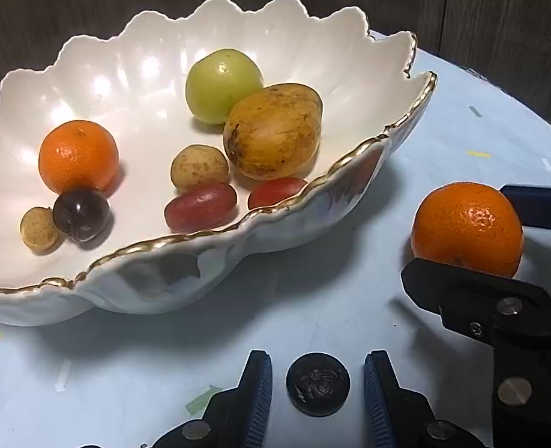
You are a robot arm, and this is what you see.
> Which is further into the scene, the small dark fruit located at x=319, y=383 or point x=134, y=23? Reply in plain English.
Point x=134, y=23.
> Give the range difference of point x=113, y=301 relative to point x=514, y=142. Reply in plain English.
Close to -11.6 cm.
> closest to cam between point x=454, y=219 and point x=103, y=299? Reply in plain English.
Point x=103, y=299, it seems.
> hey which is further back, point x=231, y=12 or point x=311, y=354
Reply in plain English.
Farther: point x=231, y=12
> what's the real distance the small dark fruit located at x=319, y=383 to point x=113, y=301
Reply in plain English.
About 6.7 cm apart.
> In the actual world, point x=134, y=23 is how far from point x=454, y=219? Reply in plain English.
28.9 cm
